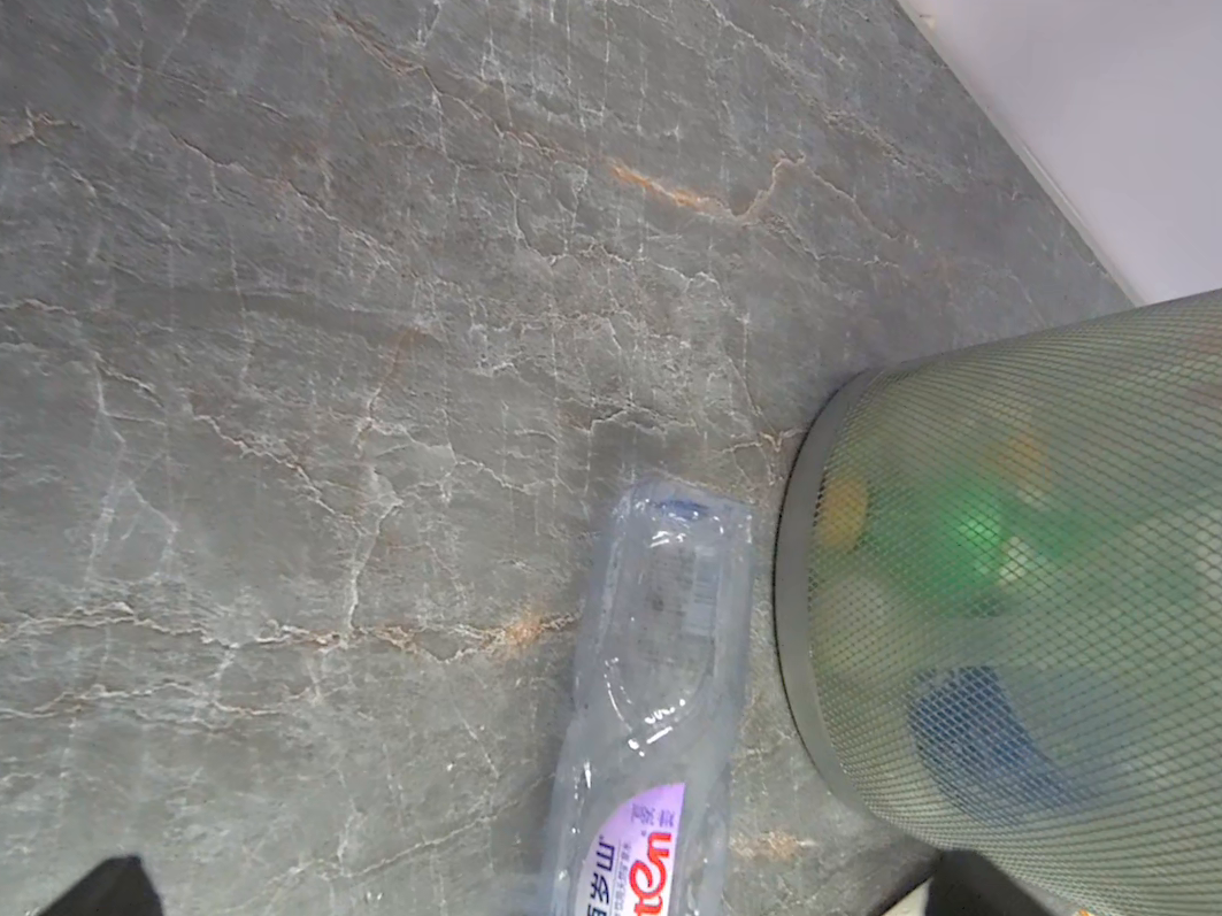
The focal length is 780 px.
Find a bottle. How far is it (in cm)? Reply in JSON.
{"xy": [661, 659], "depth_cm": 24.7}
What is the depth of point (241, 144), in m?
0.221
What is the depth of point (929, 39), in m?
0.437
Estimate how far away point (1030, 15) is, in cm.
44.6
